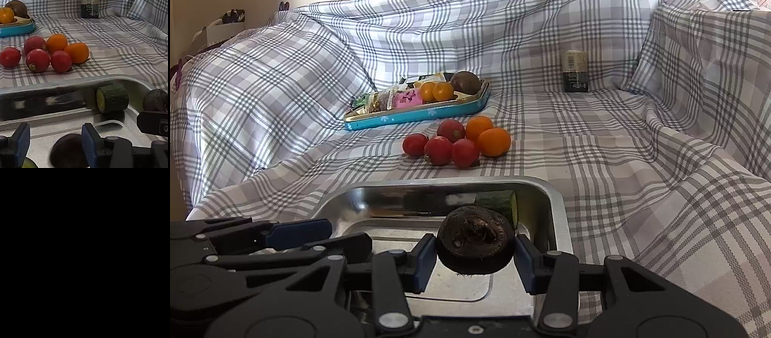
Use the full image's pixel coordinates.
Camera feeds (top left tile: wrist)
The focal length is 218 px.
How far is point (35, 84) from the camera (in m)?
0.270
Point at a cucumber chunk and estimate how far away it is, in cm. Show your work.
Location: (112, 98)
Opposite edges: (96, 100), (128, 96)
Size in pixels = √((128 − 96)² + (100 − 96)²) = 32 px
Real size ≈ 4.1 cm
Distance = focal length × real size / size in pixels = 218 × 4.1 / 32 = 27.9 cm
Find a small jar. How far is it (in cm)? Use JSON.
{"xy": [89, 3], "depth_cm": 61.7}
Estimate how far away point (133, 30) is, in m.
0.546
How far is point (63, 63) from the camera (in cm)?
32.4
